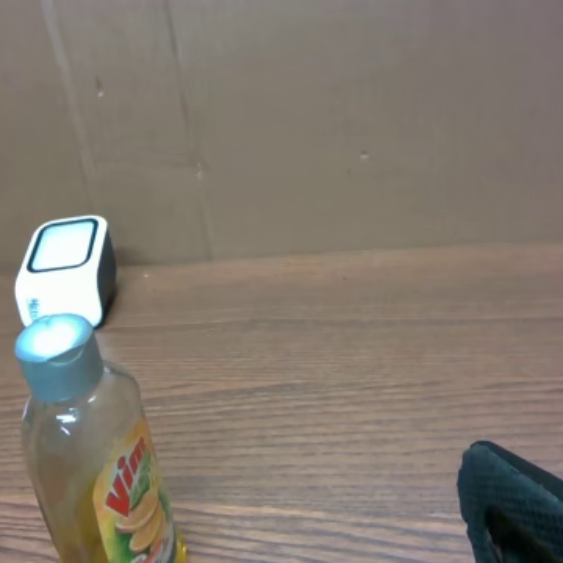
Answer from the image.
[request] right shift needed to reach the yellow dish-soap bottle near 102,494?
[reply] no
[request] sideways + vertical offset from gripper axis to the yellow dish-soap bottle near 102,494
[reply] left 5.0cm / down 10.3cm
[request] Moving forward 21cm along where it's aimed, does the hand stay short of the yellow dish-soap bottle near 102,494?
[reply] no
